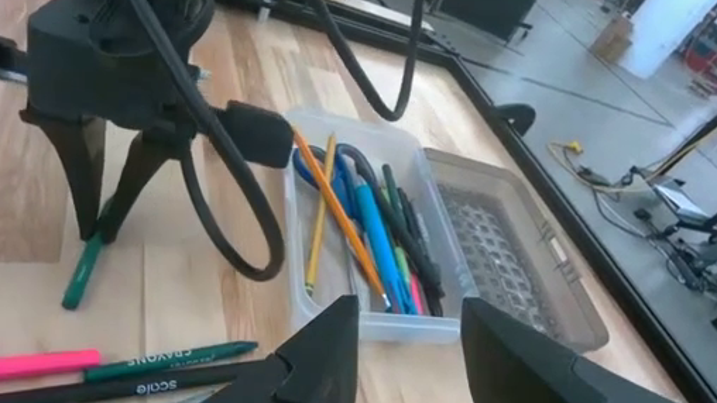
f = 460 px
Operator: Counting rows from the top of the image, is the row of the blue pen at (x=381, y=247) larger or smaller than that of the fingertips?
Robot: Smaller
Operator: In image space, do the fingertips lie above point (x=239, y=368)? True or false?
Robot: True
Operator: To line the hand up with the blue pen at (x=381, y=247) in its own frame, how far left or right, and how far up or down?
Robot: Left 0.2 centimeters and down 7.1 centimeters
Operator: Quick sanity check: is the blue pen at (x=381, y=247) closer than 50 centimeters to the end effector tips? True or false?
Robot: True
